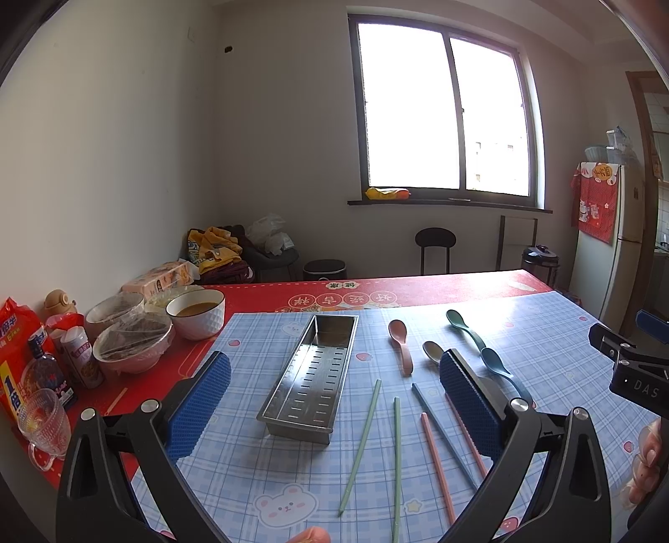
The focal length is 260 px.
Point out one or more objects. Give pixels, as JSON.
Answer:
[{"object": "glass cup", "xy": [44, 420]}]

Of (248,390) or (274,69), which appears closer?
(248,390)

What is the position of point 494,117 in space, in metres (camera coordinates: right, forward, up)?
(1.180, 1.327, 1.170)

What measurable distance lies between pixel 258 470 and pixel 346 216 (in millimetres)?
1355

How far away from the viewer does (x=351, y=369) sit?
0.417m

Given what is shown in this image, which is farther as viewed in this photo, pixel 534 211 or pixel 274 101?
pixel 534 211

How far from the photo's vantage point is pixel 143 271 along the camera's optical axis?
2.464 feet

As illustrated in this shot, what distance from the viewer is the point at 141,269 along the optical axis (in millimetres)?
738

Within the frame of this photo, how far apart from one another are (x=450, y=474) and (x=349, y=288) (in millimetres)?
583

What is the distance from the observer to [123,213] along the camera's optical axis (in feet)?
2.079

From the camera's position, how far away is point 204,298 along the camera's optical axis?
0.589 metres

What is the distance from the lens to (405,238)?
4.863ft

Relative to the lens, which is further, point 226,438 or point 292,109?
point 292,109

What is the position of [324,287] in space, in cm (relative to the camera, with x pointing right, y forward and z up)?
(-2.3, 77.0, -2.8)

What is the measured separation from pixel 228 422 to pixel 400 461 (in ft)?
0.787

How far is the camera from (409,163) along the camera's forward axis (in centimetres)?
147.0

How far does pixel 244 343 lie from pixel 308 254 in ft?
3.437

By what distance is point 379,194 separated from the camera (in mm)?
1396
